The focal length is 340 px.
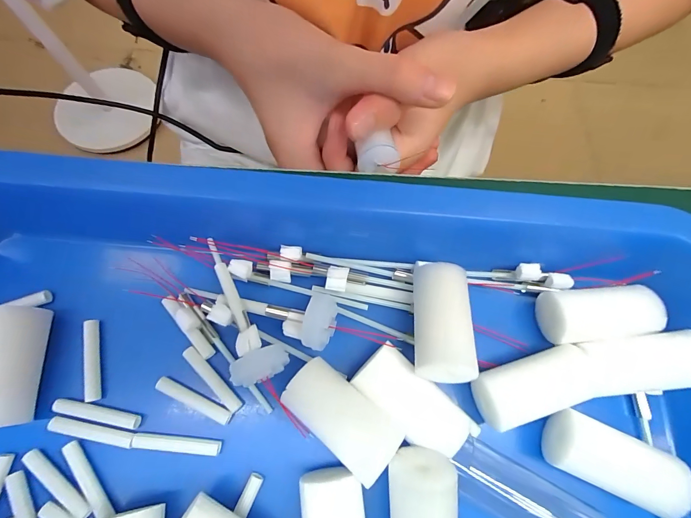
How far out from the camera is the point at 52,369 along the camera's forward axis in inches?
5.05

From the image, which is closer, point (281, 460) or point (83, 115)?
point (281, 460)

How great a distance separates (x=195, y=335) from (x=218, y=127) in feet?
0.754

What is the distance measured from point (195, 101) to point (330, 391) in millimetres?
284

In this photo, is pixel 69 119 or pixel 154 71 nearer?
pixel 69 119

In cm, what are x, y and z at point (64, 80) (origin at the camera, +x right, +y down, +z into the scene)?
(-118.7, -75.3, 143.6)

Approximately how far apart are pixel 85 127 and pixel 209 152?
0.978 meters

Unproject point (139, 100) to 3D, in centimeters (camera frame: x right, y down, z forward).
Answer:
(-69.6, -53.7, 115.0)

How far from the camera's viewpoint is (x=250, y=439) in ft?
0.413

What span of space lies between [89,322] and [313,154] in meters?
0.126

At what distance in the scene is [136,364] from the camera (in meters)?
0.133

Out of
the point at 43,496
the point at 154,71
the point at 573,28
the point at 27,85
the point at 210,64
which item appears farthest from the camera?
the point at 27,85

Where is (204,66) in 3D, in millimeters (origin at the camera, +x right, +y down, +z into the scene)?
(-121, -165, 292)

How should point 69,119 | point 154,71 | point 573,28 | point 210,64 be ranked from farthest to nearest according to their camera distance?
point 154,71, point 69,119, point 210,64, point 573,28

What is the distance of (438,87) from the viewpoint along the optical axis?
5.89 inches

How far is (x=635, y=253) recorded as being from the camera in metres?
0.140

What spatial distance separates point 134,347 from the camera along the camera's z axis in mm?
135

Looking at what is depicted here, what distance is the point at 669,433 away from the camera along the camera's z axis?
5.25 inches

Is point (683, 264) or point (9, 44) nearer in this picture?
point (683, 264)

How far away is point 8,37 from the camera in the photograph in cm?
121.6

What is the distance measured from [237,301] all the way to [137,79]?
1.352m

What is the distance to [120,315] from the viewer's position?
0.139 m

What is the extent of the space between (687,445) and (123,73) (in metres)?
1.461
